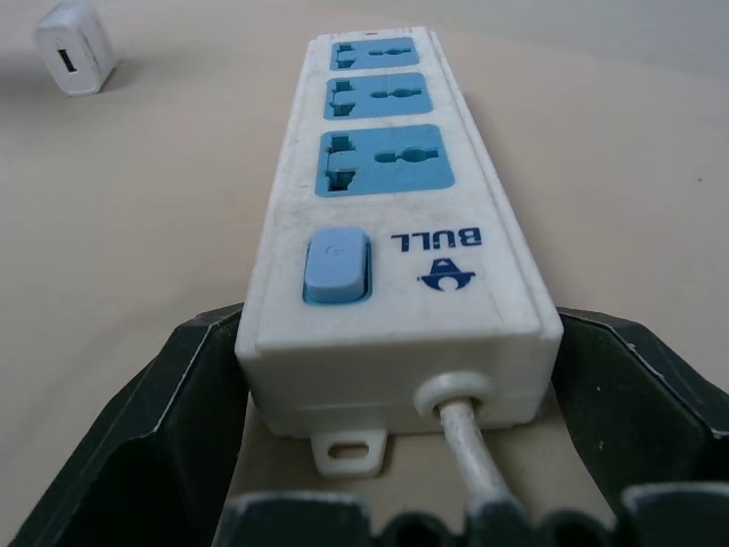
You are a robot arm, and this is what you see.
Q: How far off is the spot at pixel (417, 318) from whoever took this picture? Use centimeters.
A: The depth is 7 cm.
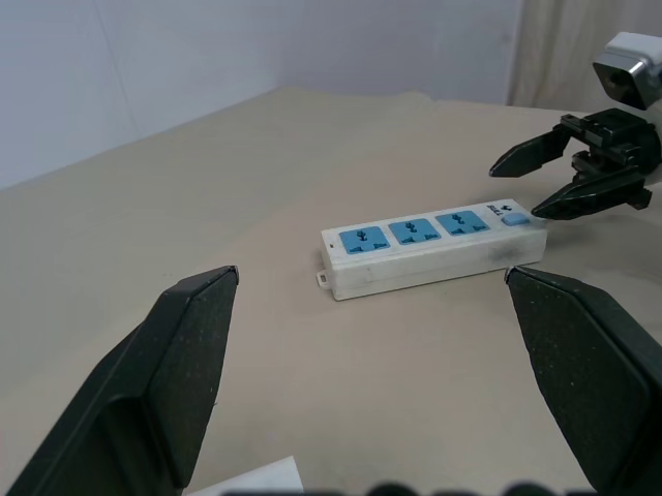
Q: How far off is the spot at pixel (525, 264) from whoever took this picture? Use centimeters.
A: The depth is 33 cm.
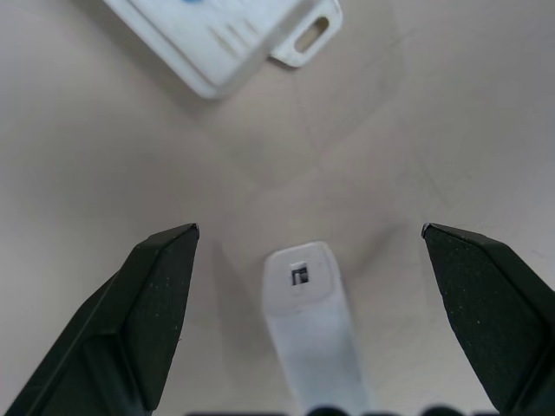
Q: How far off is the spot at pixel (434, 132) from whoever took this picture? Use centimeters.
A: The depth is 11 cm.
